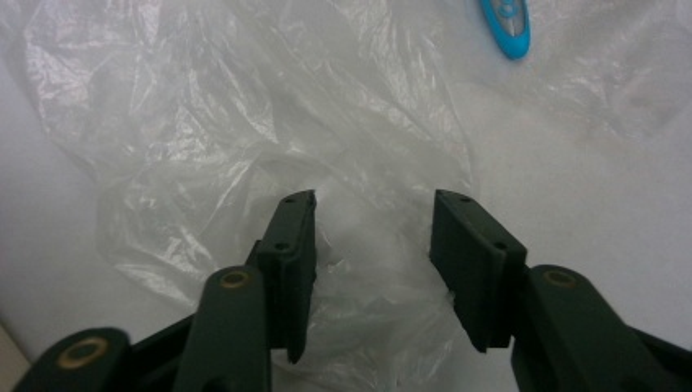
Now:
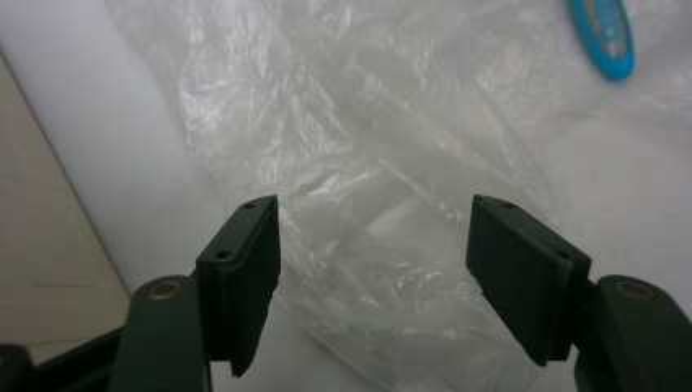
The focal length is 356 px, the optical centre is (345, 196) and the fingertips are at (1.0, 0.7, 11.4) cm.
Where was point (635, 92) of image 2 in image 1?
[530, 72]
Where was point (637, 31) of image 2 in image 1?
[532, 12]
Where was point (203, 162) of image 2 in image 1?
[66, 141]
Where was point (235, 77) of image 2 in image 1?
[114, 39]
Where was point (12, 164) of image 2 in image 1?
out of view
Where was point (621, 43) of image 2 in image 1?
[518, 21]
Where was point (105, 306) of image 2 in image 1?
out of view
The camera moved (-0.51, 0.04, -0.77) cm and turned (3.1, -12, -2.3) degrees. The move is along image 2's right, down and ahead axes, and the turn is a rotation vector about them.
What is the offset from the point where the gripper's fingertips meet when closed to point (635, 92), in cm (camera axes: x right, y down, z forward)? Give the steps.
Same point in image 1: (530, 72)
Lens distortion: small
With the camera's turn undone = (530, 72) rotated by (-3.1, 12, 2.3) degrees = (639, 87)
Disparity in y = 87 - 92 = -5 px, too small to triangulate
Depth by eye ≈ 12.6 cm
Right of the camera = (x - centre x) * depth / focal length = (635 - 345) * 12.6 / 356 = 10.3 cm
Down from the camera = (y - centre y) * depth / focal length = (92 - 196) * 12.6 / 356 = -3.7 cm
Offset = (right, down, depth) - fingertips = (10.3, -3.7, 12.6) - (1.0, 0.7, 11.4) = (9.3, -4.4, 1.2) cm
Between the fingers? no
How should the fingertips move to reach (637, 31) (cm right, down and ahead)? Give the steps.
Same point in image 1: (532, 12)
Lens distortion: small
With the camera's turn undone = (532, 12) rotated by (-3.1, 12, 2.3) degrees = (642, 21)
Disparity in y = 21 - 31 = -10 px
Pixels from centre = 21 - 196 = -175 px
Depth = (focal length * move down - pixels from centre * move ahead) / disparity = (356 * 0.04 - (-175) * (-0.77)) / (-10) = (14.24 - 134.75) / (-10) = -120.51 / (-10) = 12.1 cm
Right of the camera = (x - centre x) * depth / focal length = (637 - 345) * 12.1 / 356 = 9.9 cm
Down from the camera = (y - centre y) * depth / focal length = (31 - 196) * 12.1 / 356 = -5.6 cm
Offset = (right, down, depth) - fingertips = (9.9, -5.6, 12.1) - (1.0, 0.7, 11.4) = (8.9, -6.3, 0.7) cm
Between the fingers? no
